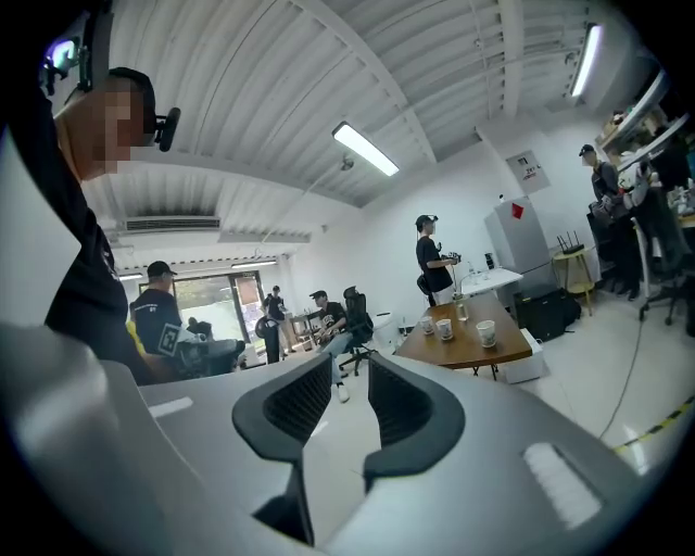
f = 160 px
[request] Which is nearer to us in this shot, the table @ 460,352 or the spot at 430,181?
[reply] The table @ 460,352.
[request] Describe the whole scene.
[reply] A wide fisheye view shows a bright white room with a ribbed ceiling and long ceiling lights, with a gripper's dark jaws in the foreground. Several people in dark tops and caps are standing or sitting around the room, one of them close to the camera on the left. A brown table with cups stands to the right of center, with a white table, a tall grey cabinet-like unit and cluttered shelves beyond it.
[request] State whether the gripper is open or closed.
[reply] It is open.
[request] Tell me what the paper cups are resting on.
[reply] The paper cups are on a brown wooden table.
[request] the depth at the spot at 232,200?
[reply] About 209 centimeters.
